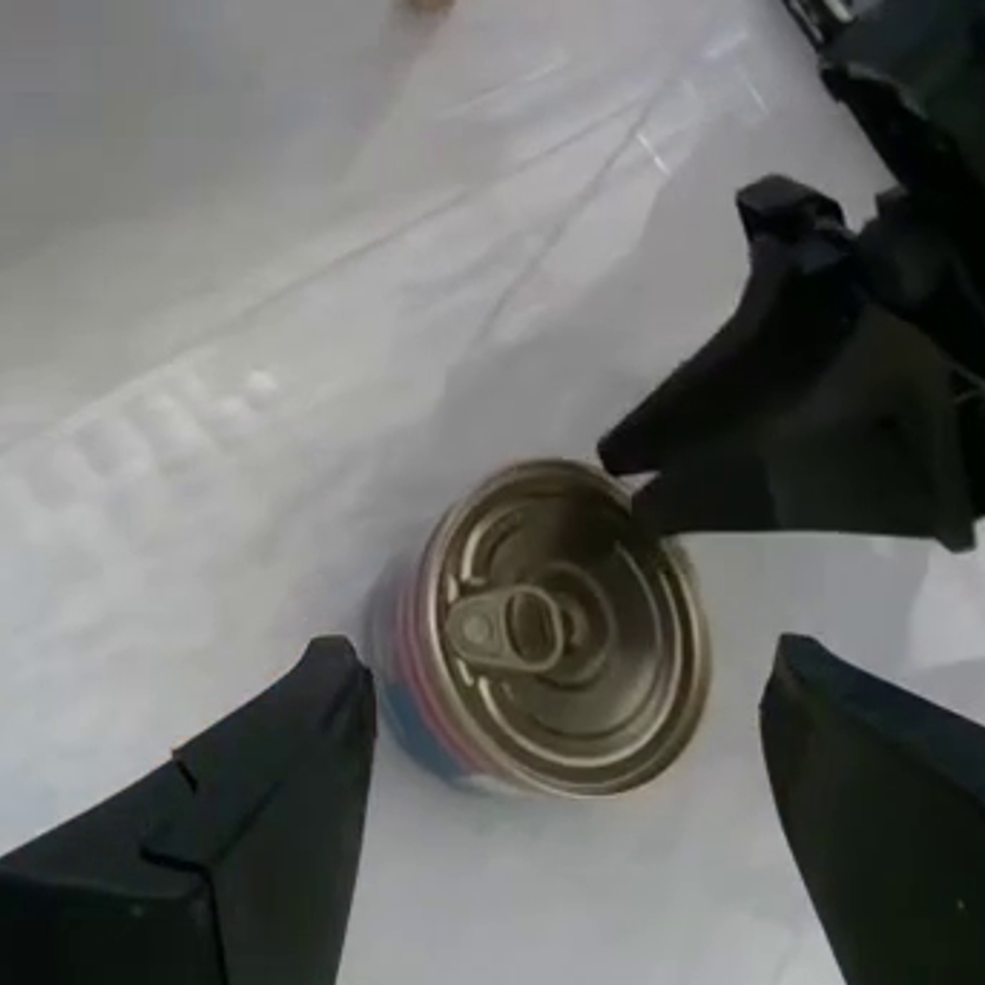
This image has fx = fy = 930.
how far is the hand from the can located at (538, 627) at the finger tips
Tell me briefly. Answer: roughly 4.7 inches
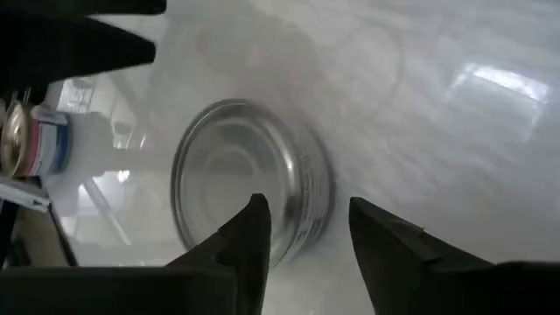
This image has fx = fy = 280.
how far is the hand from the can located at (36, 131) at the finger tips
Tell me briefly. Answer: roughly 13.6 inches
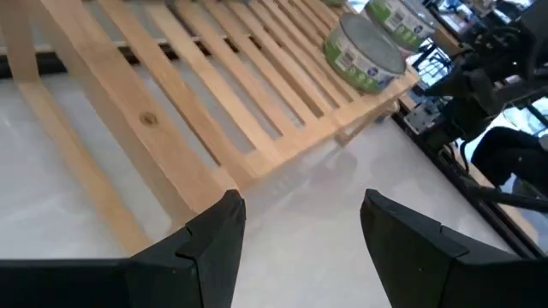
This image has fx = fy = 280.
how far is the hand from the can located at (362, 54) at the finger tips
Tell me briefly. Answer: roughly 7.6 inches
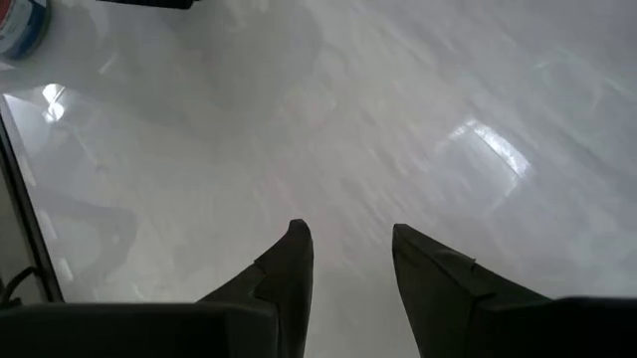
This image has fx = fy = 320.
how far is the hand from the can located at (30, 25) at the finger tips
Tell me briefly. Answer: roughly 15.9 inches
